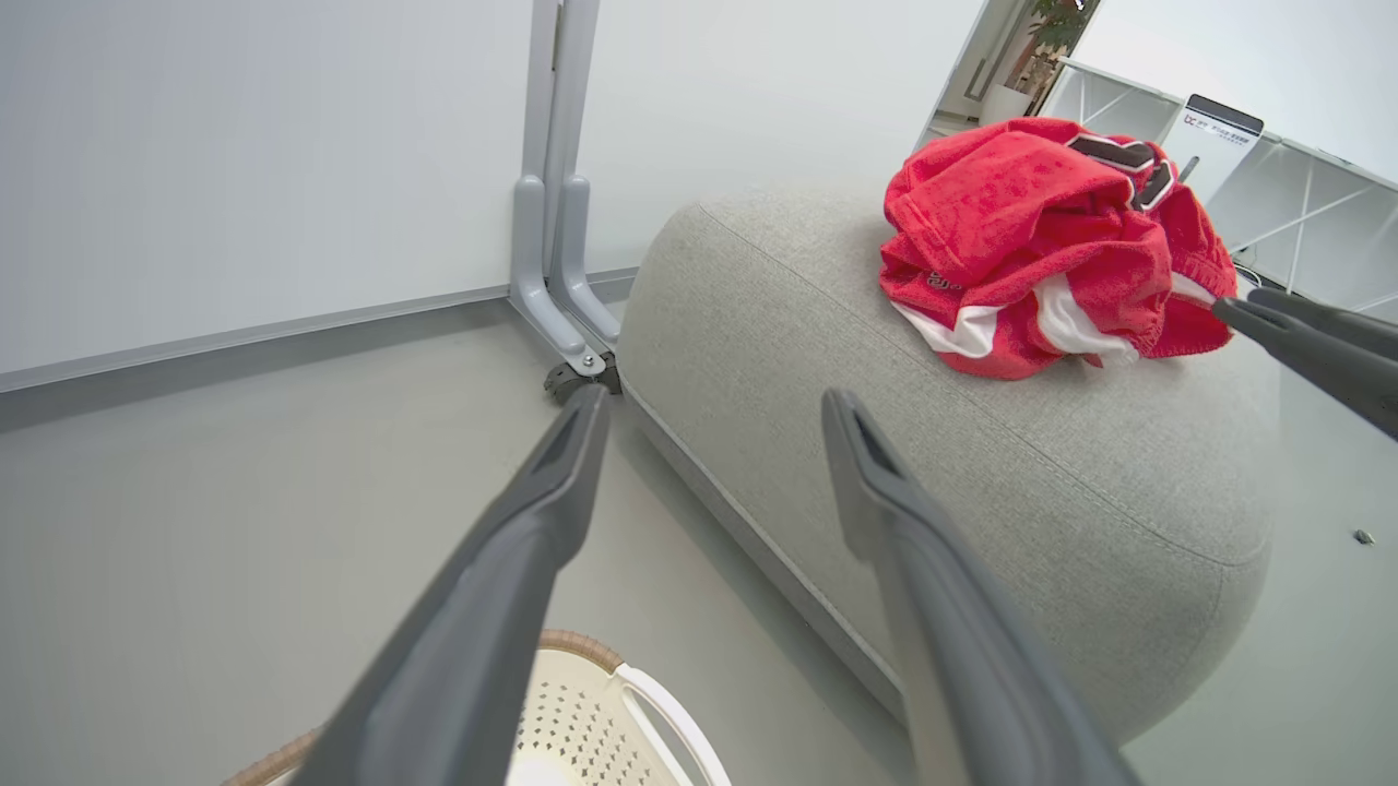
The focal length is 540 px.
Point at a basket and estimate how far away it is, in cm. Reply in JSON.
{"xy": [590, 743], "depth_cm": 37.0}
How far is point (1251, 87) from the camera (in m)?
2.243
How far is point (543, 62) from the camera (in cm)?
60.8
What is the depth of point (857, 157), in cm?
114.3
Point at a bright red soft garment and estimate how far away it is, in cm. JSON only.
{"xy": [1055, 258], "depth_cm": 31.8}
